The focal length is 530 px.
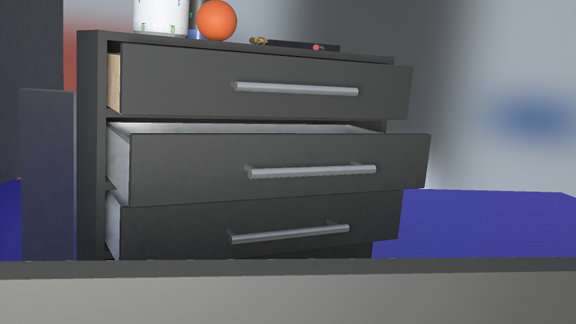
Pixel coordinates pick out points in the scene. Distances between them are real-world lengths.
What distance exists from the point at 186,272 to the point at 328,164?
42.6 centimetres

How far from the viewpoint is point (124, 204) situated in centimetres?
76.6

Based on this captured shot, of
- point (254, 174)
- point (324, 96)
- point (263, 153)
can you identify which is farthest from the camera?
point (324, 96)

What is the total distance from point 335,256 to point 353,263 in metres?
0.56

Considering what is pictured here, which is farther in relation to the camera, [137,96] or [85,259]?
[85,259]

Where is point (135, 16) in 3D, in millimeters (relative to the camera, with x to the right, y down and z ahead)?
(-207, -197, 712)

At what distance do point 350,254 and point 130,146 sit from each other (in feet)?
1.41

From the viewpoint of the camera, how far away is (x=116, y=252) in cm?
62.5

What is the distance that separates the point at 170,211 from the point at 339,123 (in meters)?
0.41

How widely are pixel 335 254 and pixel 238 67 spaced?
35.0 cm

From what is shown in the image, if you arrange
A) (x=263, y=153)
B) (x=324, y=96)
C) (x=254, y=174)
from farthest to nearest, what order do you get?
(x=324, y=96) > (x=263, y=153) > (x=254, y=174)

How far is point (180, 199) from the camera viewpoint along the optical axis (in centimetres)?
56.8

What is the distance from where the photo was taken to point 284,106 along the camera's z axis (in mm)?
665

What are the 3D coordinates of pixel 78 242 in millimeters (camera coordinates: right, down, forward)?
(-314, 120, 790)

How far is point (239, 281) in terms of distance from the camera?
241mm

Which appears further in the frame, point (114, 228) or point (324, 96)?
point (324, 96)

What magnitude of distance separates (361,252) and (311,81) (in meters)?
0.31

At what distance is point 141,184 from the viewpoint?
1.784 ft

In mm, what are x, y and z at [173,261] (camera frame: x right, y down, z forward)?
(-54, 48, 251)

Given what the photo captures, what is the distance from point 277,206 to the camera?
2.223 ft

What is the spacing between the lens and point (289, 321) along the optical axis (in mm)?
251

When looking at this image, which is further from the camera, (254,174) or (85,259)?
(85,259)

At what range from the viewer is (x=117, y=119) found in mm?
805
